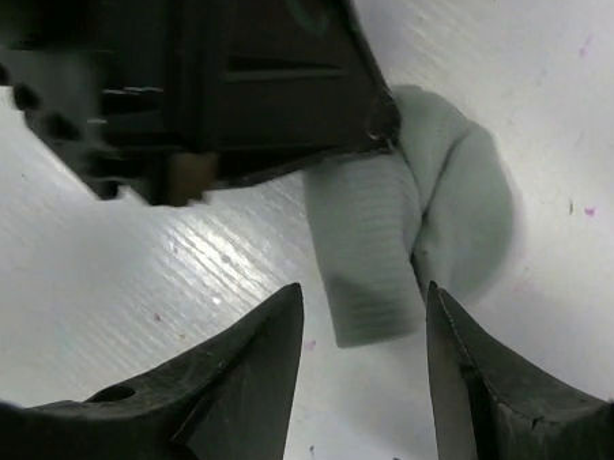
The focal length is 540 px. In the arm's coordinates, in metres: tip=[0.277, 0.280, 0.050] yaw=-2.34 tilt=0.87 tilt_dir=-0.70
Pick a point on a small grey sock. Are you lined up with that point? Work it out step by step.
Small grey sock: pixel (417, 215)
Spot straight below the gripper: (369, 292)
Offset right in the picture ≈ 0.015 m
Offset up in the picture ≈ 0.025 m
Picture right, in the arm's axes = (cos(yaw), sin(yaw)) = (cos(-2.34), sin(-2.34)) = (-0.696, -0.718)
Picture up, in the arm's axes = (-sin(yaw), cos(yaw)) = (0.718, -0.696)
Move = offset right · picture right + offset up · picture up = 0.015 · (-0.696, -0.718) + 0.025 · (0.718, -0.696) = (0.008, -0.028) m
Goal = tip + move = (0.277, 0.280) + (0.008, -0.028) = (0.285, 0.252) m
Length of the move = √(0.008² + (-0.028)²) = 0.029 m
Lined up (within 0.02 m)? 0.029 ≥ 0.02, so no
